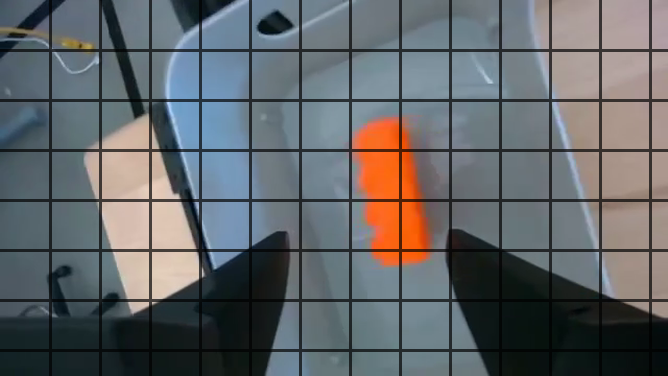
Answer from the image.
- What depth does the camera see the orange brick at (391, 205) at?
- 0.160 m from the camera.
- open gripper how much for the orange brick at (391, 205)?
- About 0.026 m, judging by the image.
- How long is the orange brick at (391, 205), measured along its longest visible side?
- Probably 0.070 m.
